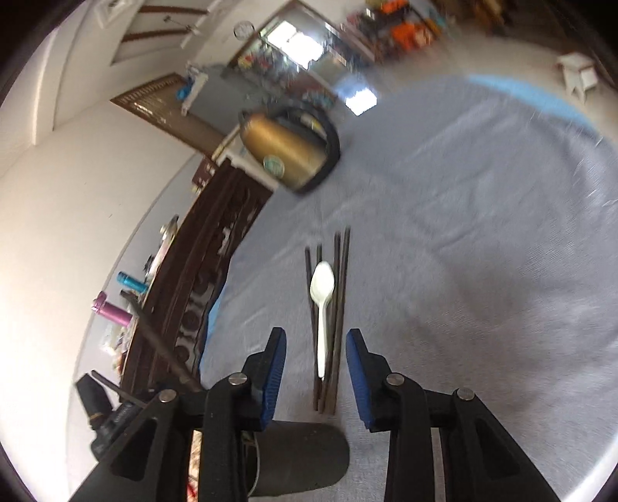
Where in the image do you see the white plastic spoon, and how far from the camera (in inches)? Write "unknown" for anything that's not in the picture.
(323,305), 11 inches
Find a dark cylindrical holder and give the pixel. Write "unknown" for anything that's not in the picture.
(301,456)
